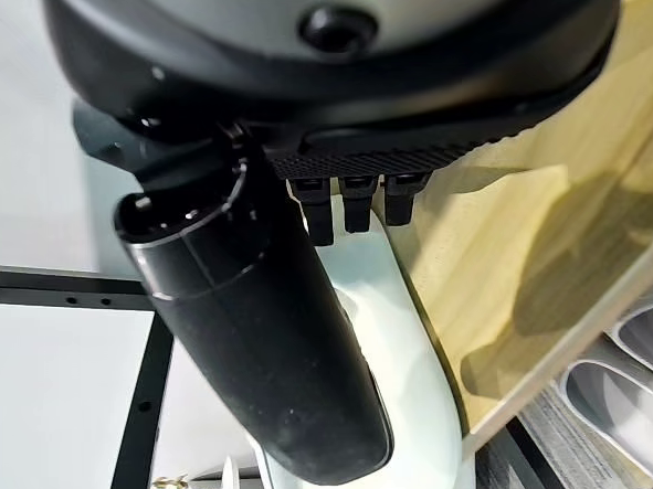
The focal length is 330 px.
(1) Tell me how far into the scene the spot at x=282, y=346 sits, measured from the camera.
Solution: ~6.7 cm
(2) Work out how far the spot at x=504, y=263 is from the camera's viewpoint.
Solution: ~15.1 cm
(3) what is distance of the spot at x=227, y=316 to the camera
Solution: ~6.1 cm
(4) What's the z-distance of the spot at x=256, y=368 from the camera?
Solution: ~6.7 cm
